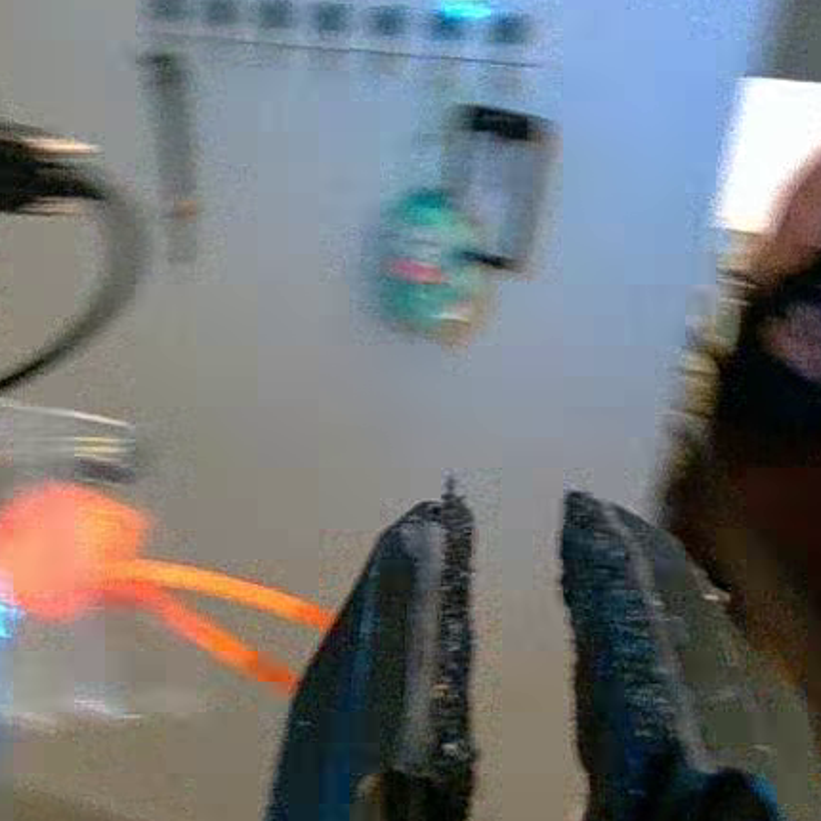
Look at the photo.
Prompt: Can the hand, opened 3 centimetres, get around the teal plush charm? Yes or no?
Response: No.

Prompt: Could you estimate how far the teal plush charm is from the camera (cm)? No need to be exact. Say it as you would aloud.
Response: Fifty-five centimetres.

